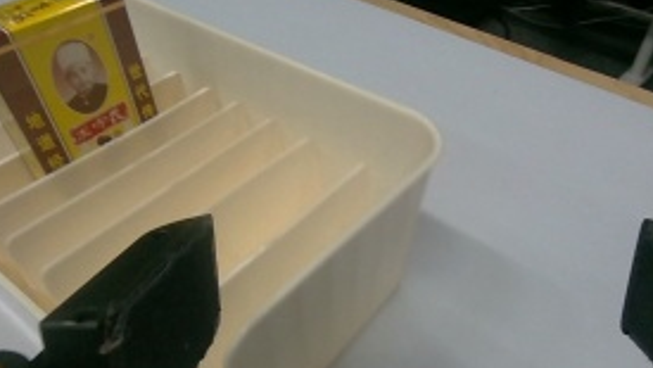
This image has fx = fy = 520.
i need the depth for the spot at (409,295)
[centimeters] Approx. 25.6 centimeters
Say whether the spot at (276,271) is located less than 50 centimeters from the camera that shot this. Yep
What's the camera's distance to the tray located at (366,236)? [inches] Approx. 6.9 inches
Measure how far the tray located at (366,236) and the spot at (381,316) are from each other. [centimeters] Approx. 8.6 centimeters
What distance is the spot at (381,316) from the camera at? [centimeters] Approx. 24.7 centimeters
